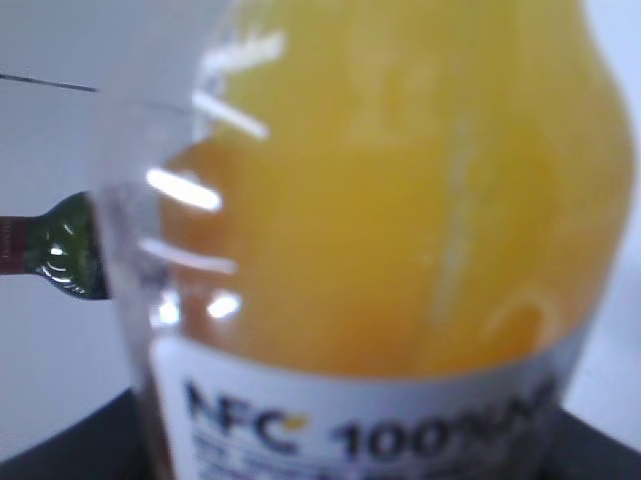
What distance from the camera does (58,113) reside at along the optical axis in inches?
15.24

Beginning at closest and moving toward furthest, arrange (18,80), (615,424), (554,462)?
(554,462), (615,424), (18,80)

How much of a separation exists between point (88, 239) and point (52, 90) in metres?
0.182

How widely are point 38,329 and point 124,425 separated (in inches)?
16.34

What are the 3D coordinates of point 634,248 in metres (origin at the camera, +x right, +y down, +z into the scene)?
(0.100, 0.008, 0.159)

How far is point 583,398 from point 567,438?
120 mm

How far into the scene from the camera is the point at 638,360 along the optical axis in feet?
0.517

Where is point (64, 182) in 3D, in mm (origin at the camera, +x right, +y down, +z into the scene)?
(-206, -33, 400)

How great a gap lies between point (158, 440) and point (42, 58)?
0.386 meters

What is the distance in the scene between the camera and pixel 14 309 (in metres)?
0.412

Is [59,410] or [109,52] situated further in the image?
[59,410]

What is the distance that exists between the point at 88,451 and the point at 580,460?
0.214 ft

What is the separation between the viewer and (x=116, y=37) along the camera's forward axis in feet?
1.290

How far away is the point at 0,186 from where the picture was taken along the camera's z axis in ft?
1.251

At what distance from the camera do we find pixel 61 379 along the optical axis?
447mm

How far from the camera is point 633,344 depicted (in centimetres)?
15.9

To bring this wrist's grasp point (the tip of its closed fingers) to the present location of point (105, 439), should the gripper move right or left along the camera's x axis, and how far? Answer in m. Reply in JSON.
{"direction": "left", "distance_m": 0.033}

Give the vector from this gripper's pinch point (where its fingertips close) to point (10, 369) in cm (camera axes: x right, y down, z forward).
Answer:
(-26.6, 9.2, 30.2)

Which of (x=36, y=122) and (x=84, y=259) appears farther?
(x=36, y=122)

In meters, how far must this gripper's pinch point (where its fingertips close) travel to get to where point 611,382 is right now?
0.106

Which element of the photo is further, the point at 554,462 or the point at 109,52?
the point at 109,52

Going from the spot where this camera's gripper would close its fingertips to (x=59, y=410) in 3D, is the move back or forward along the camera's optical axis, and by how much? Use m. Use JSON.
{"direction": "forward", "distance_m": 0.326}

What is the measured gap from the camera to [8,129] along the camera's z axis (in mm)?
374

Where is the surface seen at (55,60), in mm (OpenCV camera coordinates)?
(-201, -124, 378)

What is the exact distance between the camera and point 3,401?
42.5 centimetres

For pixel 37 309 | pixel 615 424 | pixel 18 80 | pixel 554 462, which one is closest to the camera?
pixel 554 462

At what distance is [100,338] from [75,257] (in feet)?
0.736
